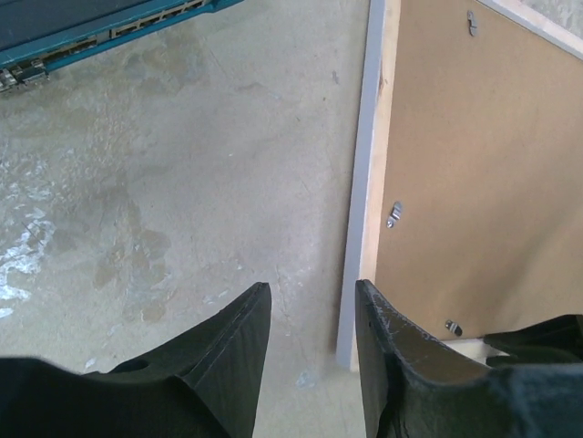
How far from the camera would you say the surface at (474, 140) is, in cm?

~34.8 cm

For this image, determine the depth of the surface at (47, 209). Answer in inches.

~9.1 in

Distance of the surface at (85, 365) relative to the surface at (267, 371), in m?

~0.116 m

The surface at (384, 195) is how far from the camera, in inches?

~12.1 in

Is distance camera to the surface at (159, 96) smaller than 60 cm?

yes

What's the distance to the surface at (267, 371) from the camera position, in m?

~0.288 m

